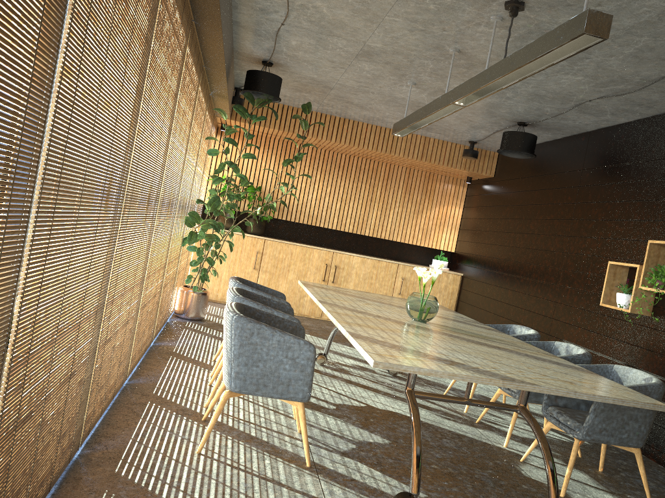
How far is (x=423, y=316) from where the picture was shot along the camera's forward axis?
199 inches

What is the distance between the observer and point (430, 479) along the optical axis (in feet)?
13.1

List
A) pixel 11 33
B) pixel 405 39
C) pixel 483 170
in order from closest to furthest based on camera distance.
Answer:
pixel 11 33 < pixel 405 39 < pixel 483 170

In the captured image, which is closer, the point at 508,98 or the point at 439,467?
the point at 439,467

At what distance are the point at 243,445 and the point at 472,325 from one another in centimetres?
261

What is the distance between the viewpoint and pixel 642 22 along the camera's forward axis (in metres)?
4.20

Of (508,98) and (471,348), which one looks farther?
(508,98)

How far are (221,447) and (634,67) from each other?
183 inches

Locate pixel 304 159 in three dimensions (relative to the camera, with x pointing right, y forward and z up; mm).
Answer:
(-525, 10703, 1660)

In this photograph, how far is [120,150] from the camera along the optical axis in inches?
119

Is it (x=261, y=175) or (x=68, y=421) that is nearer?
(x=68, y=421)

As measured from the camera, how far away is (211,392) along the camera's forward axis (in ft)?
15.2

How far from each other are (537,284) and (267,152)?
542 centimetres

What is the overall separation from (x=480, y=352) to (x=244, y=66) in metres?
5.18

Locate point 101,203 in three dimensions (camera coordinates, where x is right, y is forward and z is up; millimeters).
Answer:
(-1124, 2804, 223)

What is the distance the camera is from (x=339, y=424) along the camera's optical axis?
4.80 meters

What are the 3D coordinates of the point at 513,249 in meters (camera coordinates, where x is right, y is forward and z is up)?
(2.81, 8.94, -0.02)

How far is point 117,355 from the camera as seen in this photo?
163 inches

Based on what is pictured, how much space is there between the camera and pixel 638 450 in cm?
433

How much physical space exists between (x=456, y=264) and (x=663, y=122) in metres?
5.30

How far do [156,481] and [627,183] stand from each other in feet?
19.2

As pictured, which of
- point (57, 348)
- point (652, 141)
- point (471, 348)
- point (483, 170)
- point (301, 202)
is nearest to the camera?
point (57, 348)

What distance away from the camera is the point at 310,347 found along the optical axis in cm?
374
